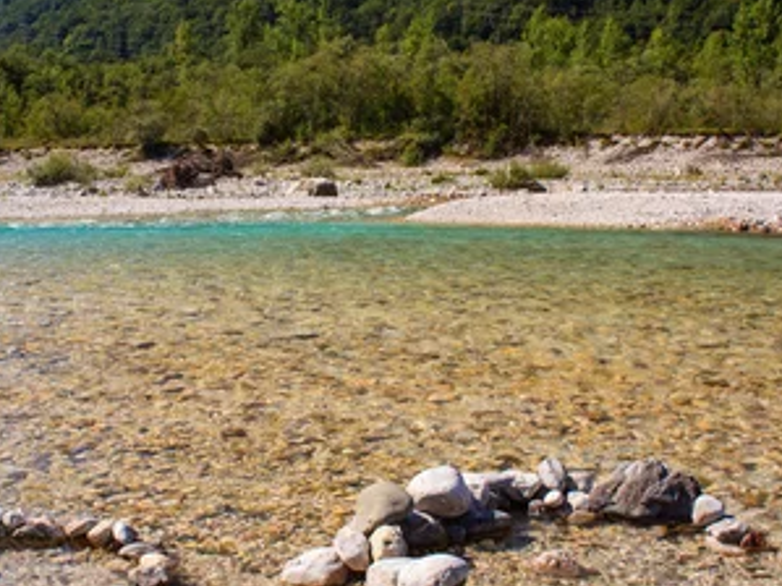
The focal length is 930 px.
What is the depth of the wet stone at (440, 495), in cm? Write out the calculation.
Edge pixels: (406, 491), (472, 491)
Physical size ≈ 28.1 cm
Apparent size = 472 - 406 = 66 px
Distance from the camera = focal length · physical size / apparent size = 930 · 28.1 / 66 = 396.0 cm
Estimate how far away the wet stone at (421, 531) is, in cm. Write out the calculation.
Edge pixels: (402, 532), (448, 533)
Physical size ≈ 18.8 cm
Apparent size = √((448 - 402)² + (533 - 532)²) = 46 px
Distance from the camera = focal length · physical size / apparent size = 930 · 18.8 / 46 = 380.1 cm
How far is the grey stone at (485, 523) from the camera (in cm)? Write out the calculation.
Edge pixels: (463, 527), (512, 524)
Physical size ≈ 21.2 cm
Apparent size = √((512 - 463)² + (527 - 524)²) = 49 px
Distance from the camera = focal length · physical size / apparent size = 930 · 21.2 / 49 = 402.4 cm
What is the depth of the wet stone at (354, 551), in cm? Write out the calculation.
Edge pixels: (351, 524), (351, 572)
Physical size ≈ 18.6 cm
Apparent size = 572 - 524 = 48 px
Distance from the camera = focal length · physical size / apparent size = 930 · 18.6 / 48 = 360.4 cm
